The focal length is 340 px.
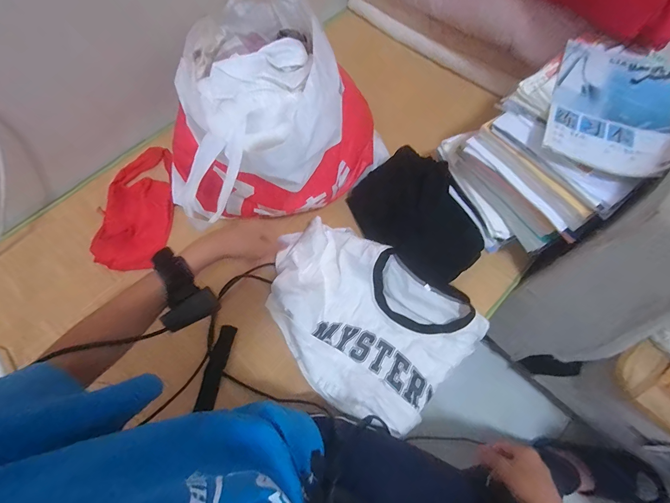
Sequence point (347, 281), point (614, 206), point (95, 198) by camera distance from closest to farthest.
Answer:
1. point (614, 206)
2. point (347, 281)
3. point (95, 198)

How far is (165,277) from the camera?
1.413ft

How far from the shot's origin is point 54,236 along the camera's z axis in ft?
2.15

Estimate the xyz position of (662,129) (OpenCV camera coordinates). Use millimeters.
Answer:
(475, -176, 490)

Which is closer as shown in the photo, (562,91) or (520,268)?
(562,91)

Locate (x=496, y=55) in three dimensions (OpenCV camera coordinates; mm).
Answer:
(372, -448, 776)

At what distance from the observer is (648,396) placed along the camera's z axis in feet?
1.94

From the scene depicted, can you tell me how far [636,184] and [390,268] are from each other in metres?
0.36

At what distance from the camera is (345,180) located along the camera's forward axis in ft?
2.14

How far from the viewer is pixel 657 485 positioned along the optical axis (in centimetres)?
70.9

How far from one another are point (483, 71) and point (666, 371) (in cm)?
71.2

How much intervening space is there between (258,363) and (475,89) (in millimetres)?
798

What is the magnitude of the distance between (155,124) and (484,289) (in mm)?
767

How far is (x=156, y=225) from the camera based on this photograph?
670 mm

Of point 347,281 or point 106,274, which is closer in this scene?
point 347,281

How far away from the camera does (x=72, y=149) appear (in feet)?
2.06

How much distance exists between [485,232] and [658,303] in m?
0.25

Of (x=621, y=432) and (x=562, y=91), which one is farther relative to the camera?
(x=621, y=432)

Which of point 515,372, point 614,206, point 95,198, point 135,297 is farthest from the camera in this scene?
point 515,372

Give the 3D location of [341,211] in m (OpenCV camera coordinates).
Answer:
(0.014, -0.084, 0.720)

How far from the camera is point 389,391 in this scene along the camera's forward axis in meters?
0.57

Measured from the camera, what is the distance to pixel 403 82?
0.92m

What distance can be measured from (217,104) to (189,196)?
0.23 metres
